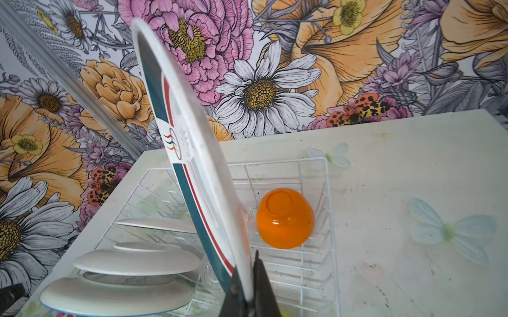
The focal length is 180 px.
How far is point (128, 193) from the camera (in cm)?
64.6
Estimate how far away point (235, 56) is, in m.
0.466
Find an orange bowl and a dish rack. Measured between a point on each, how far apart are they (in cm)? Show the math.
Orange bowl: at (284, 221), depth ≈ 30.9 cm
Dish rack: at (302, 267), depth ≈ 31.7 cm
Offset in the image plane ≈ 8.6 cm
Depth offset = 31.7 − 30.9 = 0.8 cm
Total distance = √(offset in the image plane² + depth offset²) = √(8.6² + 0.8²) = 8.6 cm
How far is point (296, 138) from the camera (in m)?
0.542
